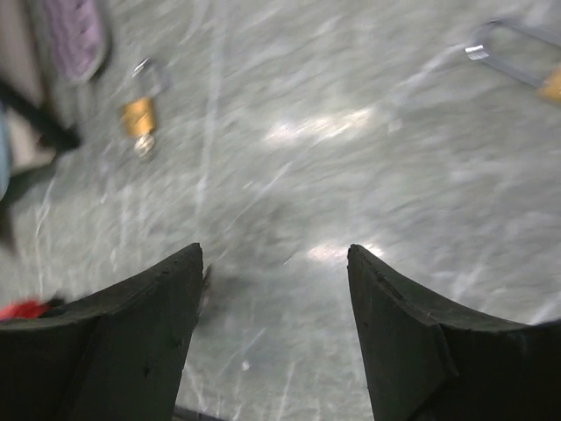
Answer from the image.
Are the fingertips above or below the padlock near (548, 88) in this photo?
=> below
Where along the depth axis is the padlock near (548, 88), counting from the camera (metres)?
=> 0.189 m
